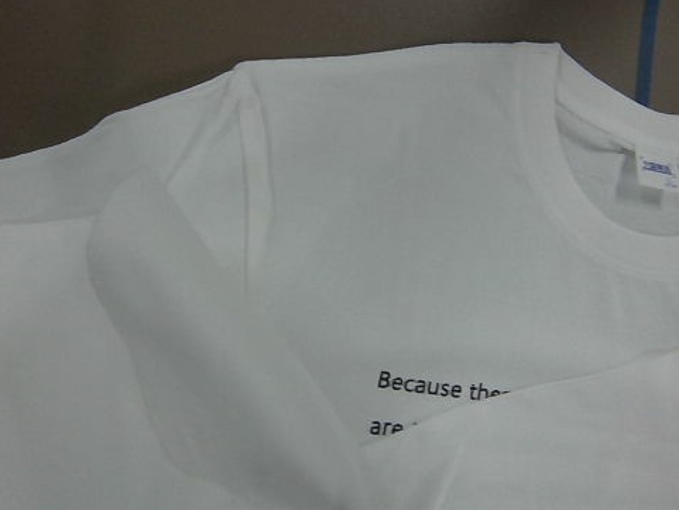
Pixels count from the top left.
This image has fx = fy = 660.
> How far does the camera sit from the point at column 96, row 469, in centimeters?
About 29.1 centimeters
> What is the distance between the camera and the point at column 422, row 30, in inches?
About 13.9 inches
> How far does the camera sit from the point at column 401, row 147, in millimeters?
About 343 millimeters
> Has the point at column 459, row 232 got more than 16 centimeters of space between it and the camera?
Yes
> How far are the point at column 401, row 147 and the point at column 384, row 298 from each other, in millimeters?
About 80 millimeters
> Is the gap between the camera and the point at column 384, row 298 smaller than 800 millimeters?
Yes
